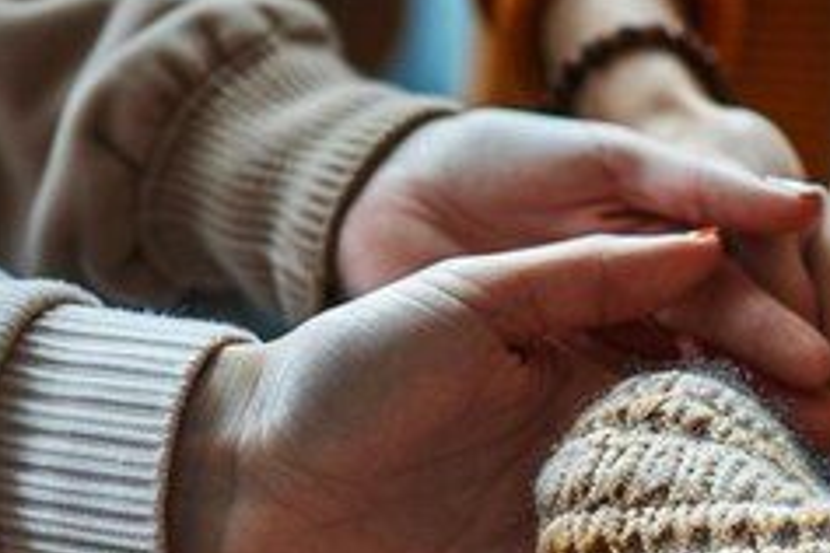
the bracelet @ 635,43 observed depth (cm): 92.7
